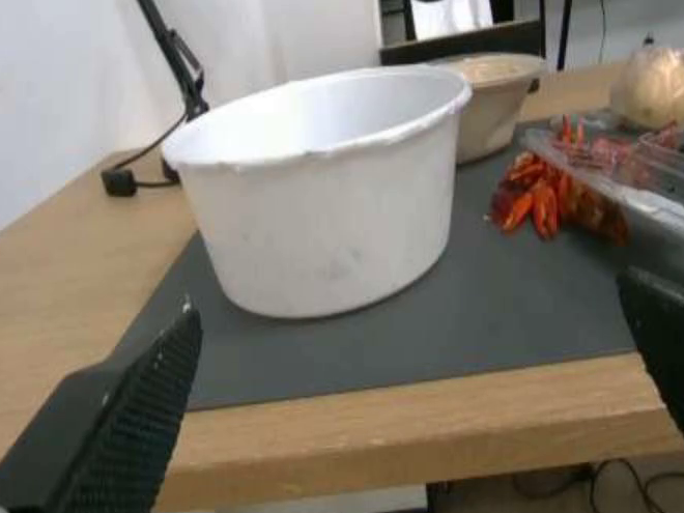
The distance from the camera to the point at (245, 73) is 0.844 m.
The distance of the point at (132, 466) from the deep white bowl near (322, 189) is about 0.215 m.
The camera is separated from the deep white bowl near (322, 189) by 0.295 m.
Judging by eye, the point at (569, 287) is 0.314 m from the camera.
The distance between the lens and the point at (132, 466) is 0.090 m.
Between the point at (174, 21) and the point at (458, 168), the greater distance from the camera belongs to the point at (174, 21).
The point at (250, 349) lies at roughly 0.327 m from the camera.
